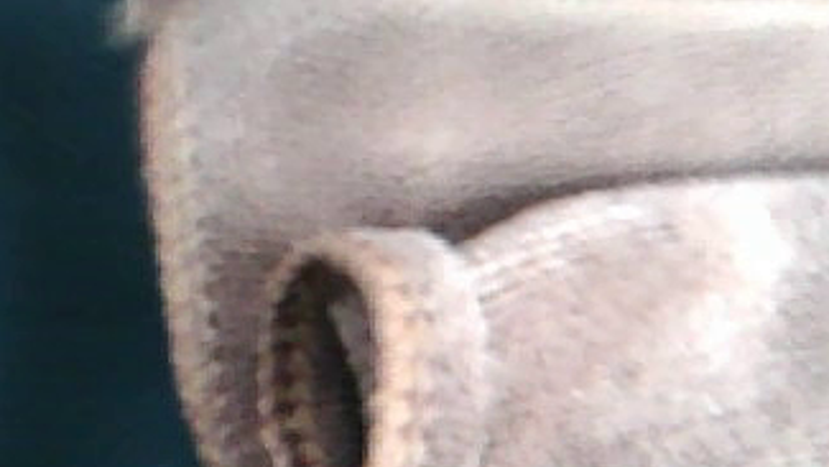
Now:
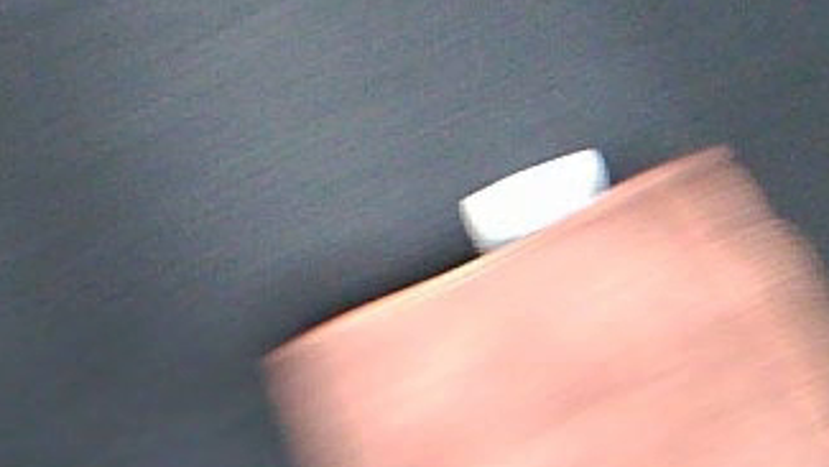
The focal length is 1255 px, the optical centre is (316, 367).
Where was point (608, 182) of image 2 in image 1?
out of view
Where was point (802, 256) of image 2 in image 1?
out of view
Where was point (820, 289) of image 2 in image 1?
out of view
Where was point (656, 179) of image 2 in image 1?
out of view
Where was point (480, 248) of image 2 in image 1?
out of view
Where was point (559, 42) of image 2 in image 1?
out of view
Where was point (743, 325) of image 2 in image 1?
out of view
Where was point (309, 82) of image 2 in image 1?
out of view
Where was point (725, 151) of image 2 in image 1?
out of view
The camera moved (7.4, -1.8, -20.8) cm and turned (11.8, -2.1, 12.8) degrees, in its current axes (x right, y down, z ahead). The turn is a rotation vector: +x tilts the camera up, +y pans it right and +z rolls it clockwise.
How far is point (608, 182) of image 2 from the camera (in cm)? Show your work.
Match in image 1: out of view, so can't triangulate
Depth by eye ≈ 42.7 cm
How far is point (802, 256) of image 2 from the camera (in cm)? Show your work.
Match in image 1: out of view, so can't triangulate
Depth by eye ≈ 43.6 cm
